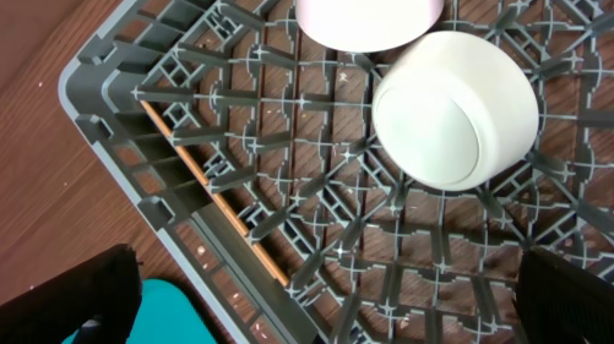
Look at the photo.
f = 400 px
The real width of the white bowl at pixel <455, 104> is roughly 11 cm.
